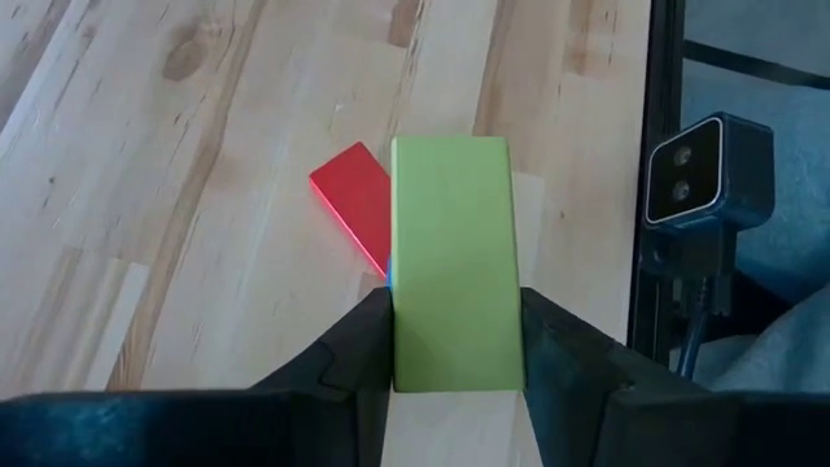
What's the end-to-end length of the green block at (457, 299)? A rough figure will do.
60 mm

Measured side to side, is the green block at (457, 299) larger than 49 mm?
nope

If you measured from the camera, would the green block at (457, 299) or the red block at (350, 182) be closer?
the green block

